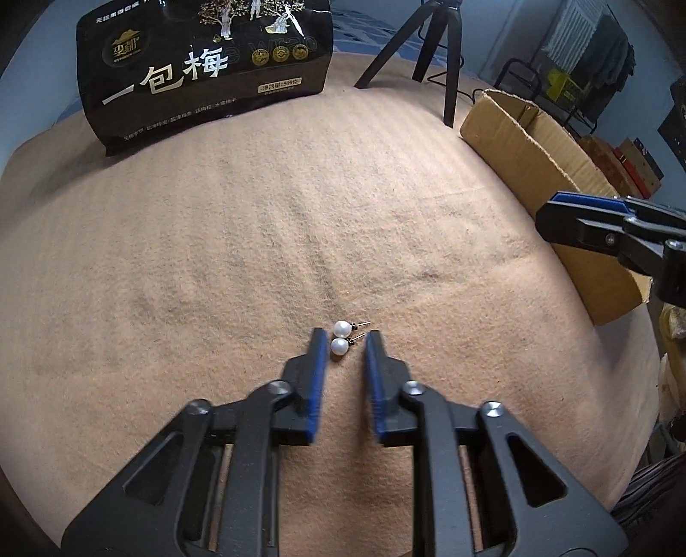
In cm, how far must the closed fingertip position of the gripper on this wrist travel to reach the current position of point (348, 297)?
2.2

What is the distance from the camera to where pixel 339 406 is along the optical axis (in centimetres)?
11.0

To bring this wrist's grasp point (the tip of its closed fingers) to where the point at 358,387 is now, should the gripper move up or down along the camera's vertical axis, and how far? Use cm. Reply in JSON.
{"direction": "down", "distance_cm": 2.1}

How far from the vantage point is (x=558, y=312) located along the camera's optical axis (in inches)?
6.27

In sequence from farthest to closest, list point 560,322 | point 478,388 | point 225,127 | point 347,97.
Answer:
point 347,97 → point 225,127 → point 560,322 → point 478,388

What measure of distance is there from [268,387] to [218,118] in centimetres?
23.5

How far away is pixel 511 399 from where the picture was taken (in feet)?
0.40

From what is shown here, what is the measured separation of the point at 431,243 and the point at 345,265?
0.06m

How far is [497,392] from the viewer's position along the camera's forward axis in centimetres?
12.4

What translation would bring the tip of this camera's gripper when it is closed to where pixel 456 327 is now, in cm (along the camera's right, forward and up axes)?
(6.5, 0.9, 0.2)

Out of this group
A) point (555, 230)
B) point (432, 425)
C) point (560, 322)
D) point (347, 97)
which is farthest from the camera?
point (347, 97)

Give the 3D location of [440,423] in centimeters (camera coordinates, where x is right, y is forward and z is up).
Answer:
(2.7, 6.2, -4.3)

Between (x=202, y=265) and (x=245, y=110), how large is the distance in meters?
0.17

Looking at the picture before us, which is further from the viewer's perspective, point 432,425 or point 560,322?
point 560,322

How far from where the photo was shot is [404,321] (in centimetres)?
13.6

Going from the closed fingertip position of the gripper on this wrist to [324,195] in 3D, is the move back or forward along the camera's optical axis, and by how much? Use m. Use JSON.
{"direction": "forward", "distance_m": 0.037}

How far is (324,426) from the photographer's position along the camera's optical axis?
0.10 m

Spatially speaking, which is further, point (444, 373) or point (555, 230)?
point (444, 373)

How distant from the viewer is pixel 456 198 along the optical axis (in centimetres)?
19.1

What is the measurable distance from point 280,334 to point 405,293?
71 millimetres

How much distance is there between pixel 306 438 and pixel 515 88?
2.69m

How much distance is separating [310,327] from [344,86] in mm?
280

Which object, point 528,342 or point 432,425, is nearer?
point 432,425

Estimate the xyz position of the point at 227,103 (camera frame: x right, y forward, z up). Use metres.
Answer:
(-0.105, 0.188, 0.152)

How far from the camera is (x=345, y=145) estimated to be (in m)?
0.20

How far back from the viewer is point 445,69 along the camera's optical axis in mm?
396

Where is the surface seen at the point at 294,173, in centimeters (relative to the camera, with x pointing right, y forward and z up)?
(-3.4, 17.3, 6.7)
